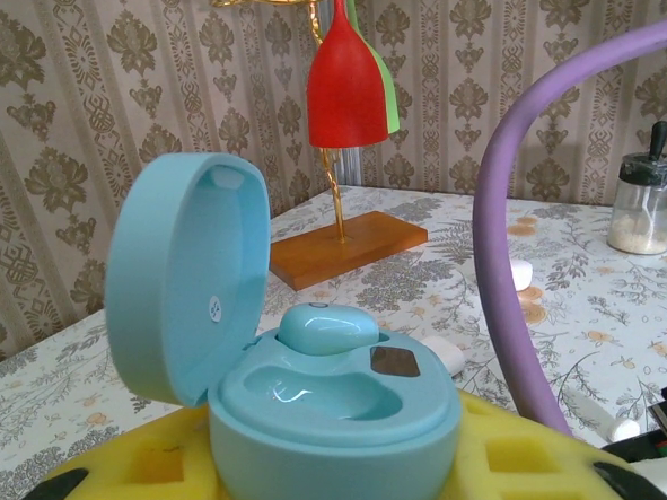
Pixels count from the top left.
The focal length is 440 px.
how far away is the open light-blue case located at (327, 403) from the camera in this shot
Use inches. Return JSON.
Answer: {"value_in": 2.7}
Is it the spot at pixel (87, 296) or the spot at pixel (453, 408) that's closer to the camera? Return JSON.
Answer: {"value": "spot at pixel (453, 408)"}
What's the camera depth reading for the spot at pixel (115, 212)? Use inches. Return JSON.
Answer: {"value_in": 21.8}
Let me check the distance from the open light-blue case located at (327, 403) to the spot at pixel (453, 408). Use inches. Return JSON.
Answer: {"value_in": 0.8}
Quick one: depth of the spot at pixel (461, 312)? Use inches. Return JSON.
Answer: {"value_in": 17.8}
